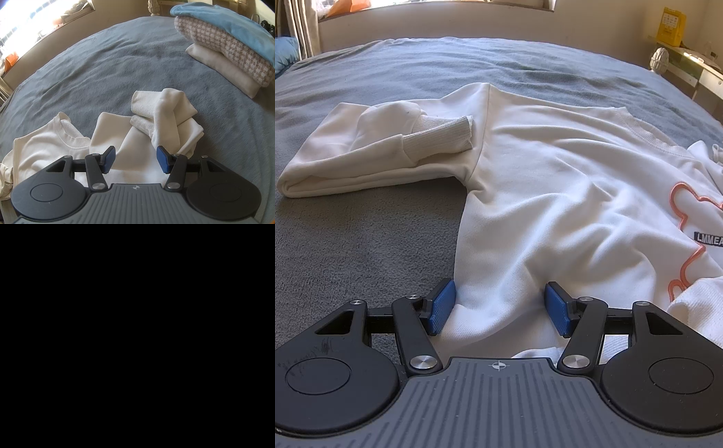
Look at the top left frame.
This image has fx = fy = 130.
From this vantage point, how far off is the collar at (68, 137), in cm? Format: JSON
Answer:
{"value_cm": 23.2}
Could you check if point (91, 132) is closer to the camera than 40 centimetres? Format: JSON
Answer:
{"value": true}
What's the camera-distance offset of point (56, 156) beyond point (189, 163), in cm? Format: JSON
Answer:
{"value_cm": 14.5}
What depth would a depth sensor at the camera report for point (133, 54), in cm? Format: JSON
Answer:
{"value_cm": 37.8}
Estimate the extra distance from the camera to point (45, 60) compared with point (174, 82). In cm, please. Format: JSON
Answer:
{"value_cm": 83.9}
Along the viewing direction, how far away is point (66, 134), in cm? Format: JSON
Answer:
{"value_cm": 23.9}
